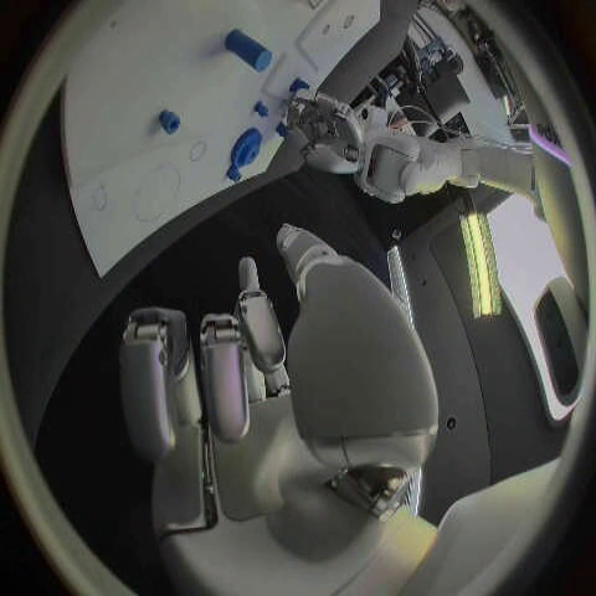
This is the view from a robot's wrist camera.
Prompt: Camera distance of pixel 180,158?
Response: ~135 mm.

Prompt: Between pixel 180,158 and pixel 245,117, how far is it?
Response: ~101 mm.

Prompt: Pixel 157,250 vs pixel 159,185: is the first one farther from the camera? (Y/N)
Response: Y.

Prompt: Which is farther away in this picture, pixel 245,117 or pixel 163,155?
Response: Pixel 245,117.

